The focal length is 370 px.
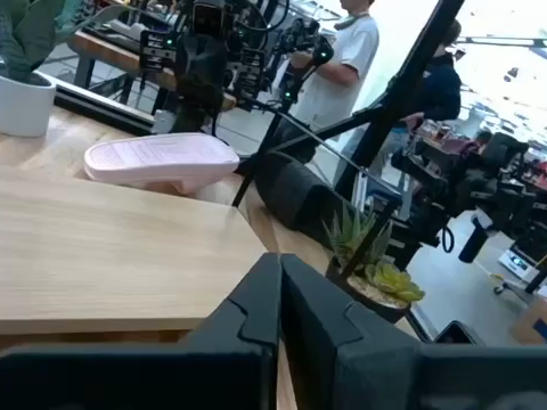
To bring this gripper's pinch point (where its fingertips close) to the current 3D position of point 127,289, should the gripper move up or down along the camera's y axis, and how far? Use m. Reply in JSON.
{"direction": "down", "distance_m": 0.042}

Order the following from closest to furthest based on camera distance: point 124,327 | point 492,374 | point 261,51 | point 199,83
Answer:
point 492,374 < point 124,327 < point 261,51 < point 199,83

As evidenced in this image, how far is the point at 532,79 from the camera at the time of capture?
13.254 ft

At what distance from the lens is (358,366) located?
0.157 ft

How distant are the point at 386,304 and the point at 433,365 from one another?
0.39 metres

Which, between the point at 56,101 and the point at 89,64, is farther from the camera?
the point at 89,64

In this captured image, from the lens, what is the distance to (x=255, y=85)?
56.3 cm

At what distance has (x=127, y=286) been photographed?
0.27m

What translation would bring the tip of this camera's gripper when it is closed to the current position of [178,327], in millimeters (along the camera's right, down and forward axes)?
(-72, 67, 149)

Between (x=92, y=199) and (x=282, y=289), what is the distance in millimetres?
320

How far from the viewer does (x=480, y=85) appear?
440.0cm

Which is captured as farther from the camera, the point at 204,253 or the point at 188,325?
the point at 204,253

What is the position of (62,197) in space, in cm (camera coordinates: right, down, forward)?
(-19.7, -0.7, 33.2)

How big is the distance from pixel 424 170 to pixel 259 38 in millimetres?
553

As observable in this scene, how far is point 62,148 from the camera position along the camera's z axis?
1.715 ft

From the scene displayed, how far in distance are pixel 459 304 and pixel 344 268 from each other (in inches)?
130.91

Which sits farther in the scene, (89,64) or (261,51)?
(89,64)

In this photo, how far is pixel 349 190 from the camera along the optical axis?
2.686ft

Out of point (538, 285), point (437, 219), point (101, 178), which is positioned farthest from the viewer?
point (538, 285)

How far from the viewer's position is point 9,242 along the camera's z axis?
0.26 metres

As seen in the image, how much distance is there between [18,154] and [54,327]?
33.9cm

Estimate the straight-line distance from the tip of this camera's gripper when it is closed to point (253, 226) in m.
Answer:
0.47

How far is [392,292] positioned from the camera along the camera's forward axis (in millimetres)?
413

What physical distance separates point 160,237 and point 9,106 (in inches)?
12.65

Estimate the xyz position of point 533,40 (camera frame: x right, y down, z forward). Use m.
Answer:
(2.712, -1.719, 3.994)

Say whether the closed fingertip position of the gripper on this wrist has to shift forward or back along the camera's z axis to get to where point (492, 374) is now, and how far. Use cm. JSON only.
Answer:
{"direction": "back", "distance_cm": 7.4}

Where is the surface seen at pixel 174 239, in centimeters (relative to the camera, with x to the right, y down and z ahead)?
(-9.5, 3.4, 35.1)
